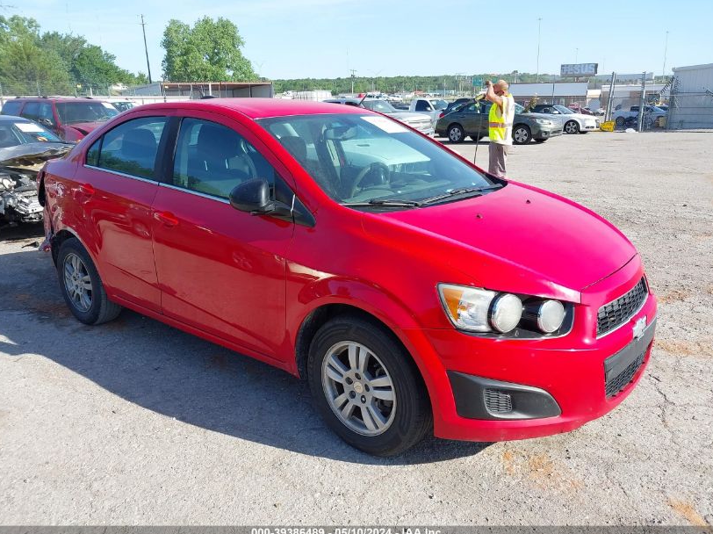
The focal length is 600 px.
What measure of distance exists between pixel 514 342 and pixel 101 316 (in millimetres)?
3449

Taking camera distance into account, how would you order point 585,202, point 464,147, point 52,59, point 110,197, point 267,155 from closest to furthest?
point 267,155 → point 110,197 → point 585,202 → point 464,147 → point 52,59

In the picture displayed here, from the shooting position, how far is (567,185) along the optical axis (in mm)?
11265

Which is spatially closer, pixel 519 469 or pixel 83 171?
pixel 519 469

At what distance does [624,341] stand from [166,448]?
2377mm

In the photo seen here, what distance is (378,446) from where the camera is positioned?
9.74 ft

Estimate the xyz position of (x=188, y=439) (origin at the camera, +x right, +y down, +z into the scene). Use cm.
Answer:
(-92, 94, 325)

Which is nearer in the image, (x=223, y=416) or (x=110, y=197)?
(x=223, y=416)

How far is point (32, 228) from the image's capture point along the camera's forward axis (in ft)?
28.3

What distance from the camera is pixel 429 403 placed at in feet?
9.13

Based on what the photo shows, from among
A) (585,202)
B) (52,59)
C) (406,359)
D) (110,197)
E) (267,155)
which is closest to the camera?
(406,359)

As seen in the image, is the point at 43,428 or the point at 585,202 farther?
the point at 585,202

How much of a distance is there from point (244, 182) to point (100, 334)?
88.9 inches

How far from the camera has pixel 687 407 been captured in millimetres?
3463

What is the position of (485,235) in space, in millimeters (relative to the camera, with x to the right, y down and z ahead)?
(627, -152, 2912)

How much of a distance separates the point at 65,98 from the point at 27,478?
1345cm

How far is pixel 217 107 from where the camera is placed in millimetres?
3756

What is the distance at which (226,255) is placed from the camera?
3.38m

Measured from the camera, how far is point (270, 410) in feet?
11.6

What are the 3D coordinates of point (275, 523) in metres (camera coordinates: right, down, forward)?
(-0.35, 1.12, 2.60)

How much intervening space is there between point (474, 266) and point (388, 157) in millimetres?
1380

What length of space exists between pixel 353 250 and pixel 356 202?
43 centimetres

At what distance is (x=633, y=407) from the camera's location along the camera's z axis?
11.4 ft
